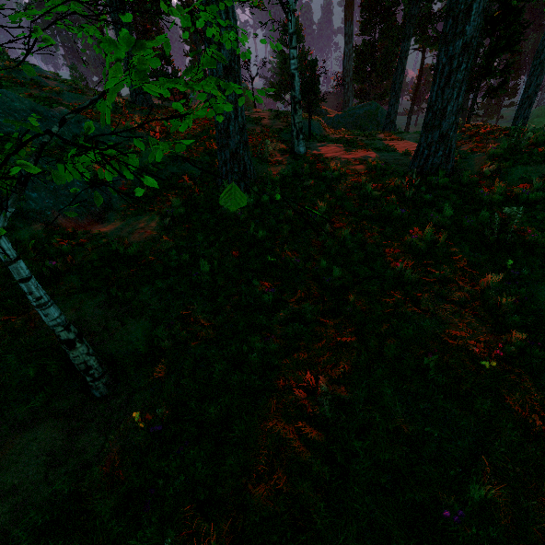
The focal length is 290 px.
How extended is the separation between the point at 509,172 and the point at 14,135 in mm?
11102

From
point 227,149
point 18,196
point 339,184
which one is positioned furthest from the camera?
point 339,184

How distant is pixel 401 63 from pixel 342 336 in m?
23.1

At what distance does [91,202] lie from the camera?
875cm

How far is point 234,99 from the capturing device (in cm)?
825

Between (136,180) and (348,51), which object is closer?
(136,180)

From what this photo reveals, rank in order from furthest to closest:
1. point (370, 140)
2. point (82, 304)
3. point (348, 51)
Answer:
point (348, 51) > point (370, 140) > point (82, 304)

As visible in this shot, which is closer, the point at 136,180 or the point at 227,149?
the point at 227,149

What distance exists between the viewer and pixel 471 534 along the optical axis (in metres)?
2.34

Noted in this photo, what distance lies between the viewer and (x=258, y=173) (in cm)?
1123

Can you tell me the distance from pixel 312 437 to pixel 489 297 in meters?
3.59

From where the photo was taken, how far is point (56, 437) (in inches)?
135

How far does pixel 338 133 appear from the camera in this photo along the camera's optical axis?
68.9 feet

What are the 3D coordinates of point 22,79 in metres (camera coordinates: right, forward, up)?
(-11.92, 14.25, 9.21)

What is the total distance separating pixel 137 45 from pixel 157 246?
5366 mm

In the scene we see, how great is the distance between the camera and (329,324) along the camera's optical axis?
4.50 metres

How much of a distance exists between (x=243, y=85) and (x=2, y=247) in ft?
228

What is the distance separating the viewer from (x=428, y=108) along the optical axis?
341 inches

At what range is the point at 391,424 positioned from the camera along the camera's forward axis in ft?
10.3

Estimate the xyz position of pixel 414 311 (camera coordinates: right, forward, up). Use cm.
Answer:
(226, 464, -62)

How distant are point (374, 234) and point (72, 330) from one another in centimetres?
578

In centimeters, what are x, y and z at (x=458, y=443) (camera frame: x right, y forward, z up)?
(189, 296, -173)

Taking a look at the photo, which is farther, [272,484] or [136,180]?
[136,180]
